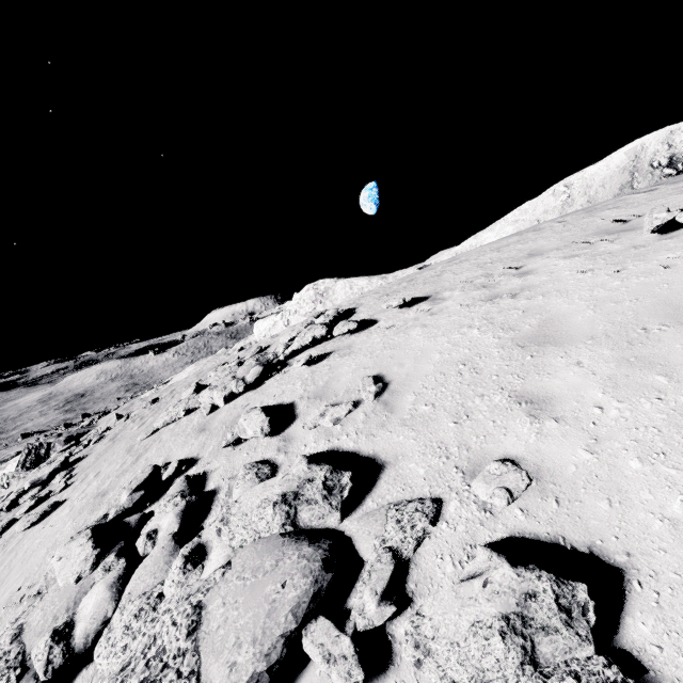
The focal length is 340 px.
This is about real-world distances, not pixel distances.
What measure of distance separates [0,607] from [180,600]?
231 inches

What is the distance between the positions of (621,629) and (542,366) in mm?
2848

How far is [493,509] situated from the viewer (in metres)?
3.36

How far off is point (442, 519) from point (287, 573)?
1690mm

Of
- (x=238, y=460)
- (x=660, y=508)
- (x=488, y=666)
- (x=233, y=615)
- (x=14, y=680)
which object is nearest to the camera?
(x=488, y=666)

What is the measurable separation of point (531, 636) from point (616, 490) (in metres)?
1.47

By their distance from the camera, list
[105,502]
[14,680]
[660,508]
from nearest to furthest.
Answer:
[660,508] → [14,680] → [105,502]

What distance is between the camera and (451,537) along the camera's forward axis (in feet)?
11.0

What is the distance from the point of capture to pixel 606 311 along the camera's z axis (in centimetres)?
473

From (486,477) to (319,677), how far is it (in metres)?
2.36

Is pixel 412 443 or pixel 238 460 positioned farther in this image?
pixel 238 460

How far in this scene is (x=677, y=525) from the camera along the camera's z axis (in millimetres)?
2582

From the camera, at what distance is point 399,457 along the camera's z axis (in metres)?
4.52

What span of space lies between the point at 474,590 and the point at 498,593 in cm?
18

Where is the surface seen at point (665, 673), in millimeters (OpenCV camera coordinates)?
(1969, 2021, 2076)

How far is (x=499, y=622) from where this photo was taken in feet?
7.78

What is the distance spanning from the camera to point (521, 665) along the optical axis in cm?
223

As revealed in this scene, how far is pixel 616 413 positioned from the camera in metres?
3.51

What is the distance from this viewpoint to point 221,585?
3746 millimetres

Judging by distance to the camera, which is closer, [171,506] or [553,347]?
[553,347]

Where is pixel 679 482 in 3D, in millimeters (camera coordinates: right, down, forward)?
(2755, 1153, 2785)

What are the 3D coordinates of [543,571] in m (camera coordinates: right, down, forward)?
(1.51, 1.72, 2.55)

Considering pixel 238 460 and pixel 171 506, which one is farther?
pixel 238 460
